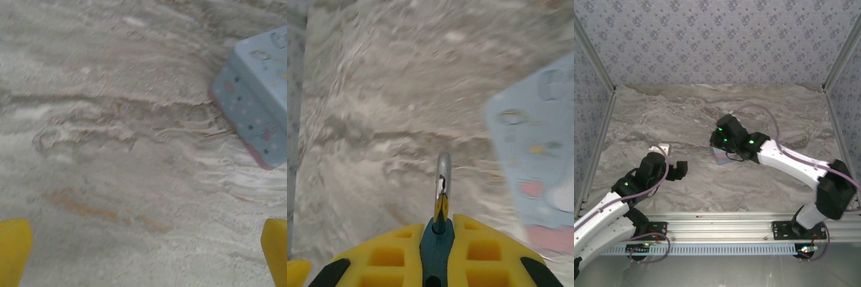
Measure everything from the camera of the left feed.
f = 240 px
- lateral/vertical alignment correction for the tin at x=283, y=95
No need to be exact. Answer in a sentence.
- Before approaching the tin at x=283, y=95, the arm must first move 5 in to the right and 1 in up.
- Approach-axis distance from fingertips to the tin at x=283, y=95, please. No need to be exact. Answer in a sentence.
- For the fingertips to be even with the tin at x=283, y=95, the arm must advance 6 in.
